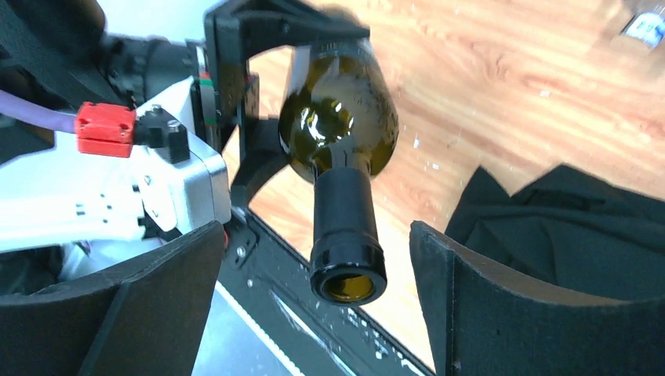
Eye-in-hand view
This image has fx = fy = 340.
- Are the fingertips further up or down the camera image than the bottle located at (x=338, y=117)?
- Down.
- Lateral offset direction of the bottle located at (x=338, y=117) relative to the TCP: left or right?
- Right.
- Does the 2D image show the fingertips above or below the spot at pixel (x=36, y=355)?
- Above.
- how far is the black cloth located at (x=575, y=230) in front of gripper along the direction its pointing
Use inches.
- 3.4 in.
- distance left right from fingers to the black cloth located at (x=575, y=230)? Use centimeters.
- 23.1 cm right.
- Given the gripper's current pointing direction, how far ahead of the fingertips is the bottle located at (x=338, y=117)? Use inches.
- 2.6 in.
